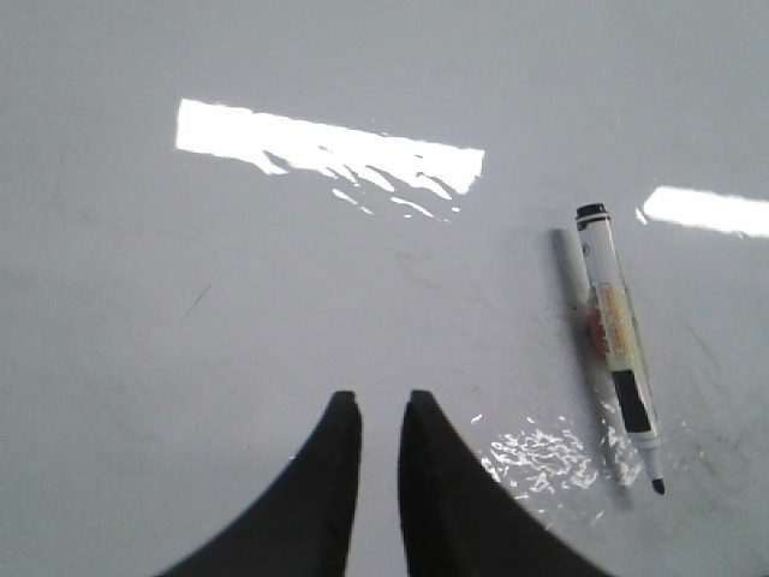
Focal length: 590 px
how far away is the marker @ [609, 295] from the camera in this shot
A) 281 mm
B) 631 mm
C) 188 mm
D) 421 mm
A
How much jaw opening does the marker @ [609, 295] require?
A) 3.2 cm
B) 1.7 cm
B
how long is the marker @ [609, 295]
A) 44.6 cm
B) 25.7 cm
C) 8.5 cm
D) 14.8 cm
D
